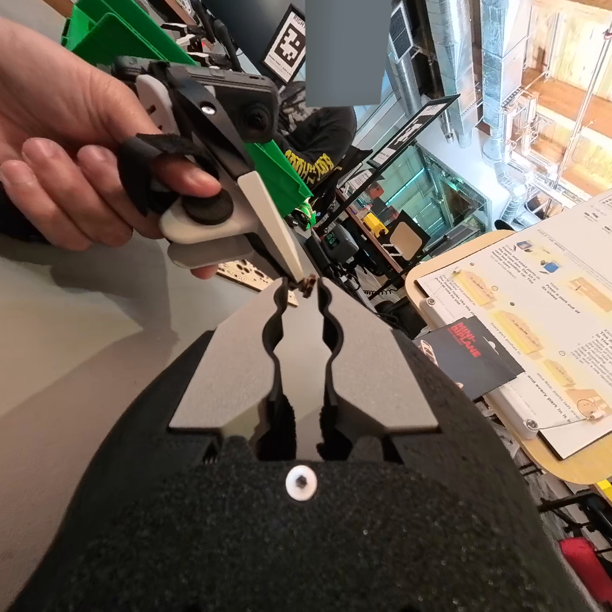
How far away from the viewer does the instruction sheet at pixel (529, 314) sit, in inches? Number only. 15
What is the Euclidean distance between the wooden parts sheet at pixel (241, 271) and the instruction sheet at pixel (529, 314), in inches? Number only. 17
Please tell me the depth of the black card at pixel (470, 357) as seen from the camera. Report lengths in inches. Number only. 13
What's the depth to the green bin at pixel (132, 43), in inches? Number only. 9
